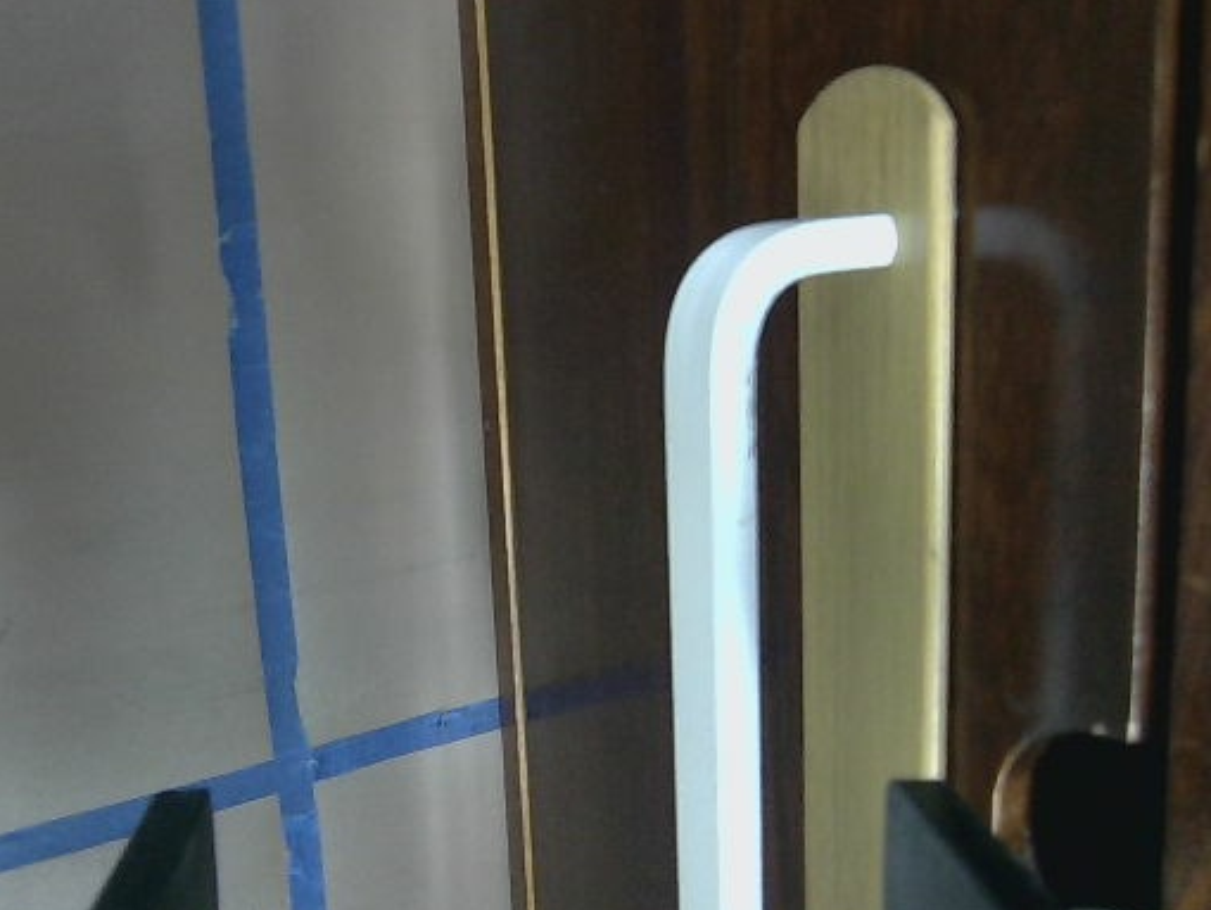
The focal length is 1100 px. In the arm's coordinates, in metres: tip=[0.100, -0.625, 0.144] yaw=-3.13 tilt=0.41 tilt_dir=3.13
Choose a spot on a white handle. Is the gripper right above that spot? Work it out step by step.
White handle: at (727, 291)
Spot straight below the gripper: (286, 570)
Error right in the image ~ 0.023 m
Error up in the image ~ 0.075 m
Image right, in the arm's axes = (cos(yaw), sin(yaw)) = (cos(-3.13), sin(-3.13)) = (-1.000, -0.012)
Image up, in the arm's axes = (-sin(yaw), cos(yaw)) = (0.012, -1.000)
Move = error right * image right + error up * image up = 0.023 * (-1.000, -0.012) + 0.075 * (0.012, -1.000) = (-0.022, -0.075) m
Target = tip + move = (0.100, -0.625) + (-0.022, -0.075) = (0.078, -0.700) m
Length of the move = sqrt((-0.022)**2 + (-0.075)**2) = 0.078 m
Lined up (within 0.02 m)? 0.078 >= 0.02, so no
